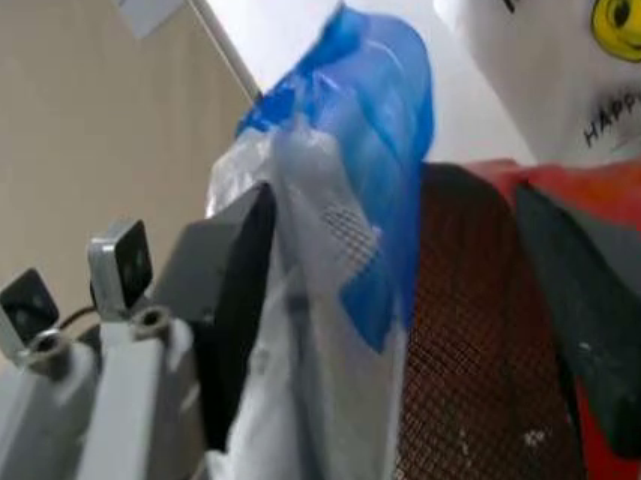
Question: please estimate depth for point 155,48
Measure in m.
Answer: 2.284

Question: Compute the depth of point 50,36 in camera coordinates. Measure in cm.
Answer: 215.3

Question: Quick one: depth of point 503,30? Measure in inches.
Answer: 16.7

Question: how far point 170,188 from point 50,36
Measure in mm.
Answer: 710

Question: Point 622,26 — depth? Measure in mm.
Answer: 389

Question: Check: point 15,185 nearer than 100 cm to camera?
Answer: nope

